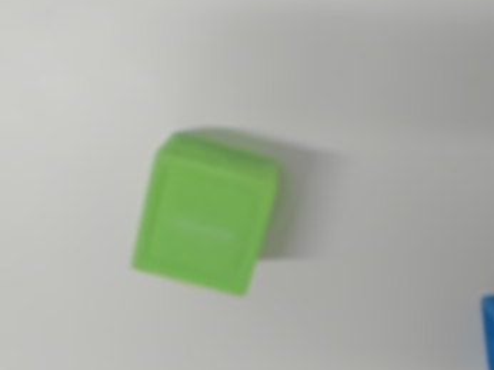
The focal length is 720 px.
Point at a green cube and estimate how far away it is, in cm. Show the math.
Position in the image: (212, 193)
Edges: (147, 197), (266, 226)
Apparent span = sqrt((266 - 147)**2 + (226 - 197)**2) = 122 px
Actual span ~ 5.4 cm
Distance = focal length * actual span / apparent span = 720 * 5.4 / 122 = 31.9 cm
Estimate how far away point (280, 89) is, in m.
0.350
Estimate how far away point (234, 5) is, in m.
0.339
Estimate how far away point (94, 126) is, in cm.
35.8
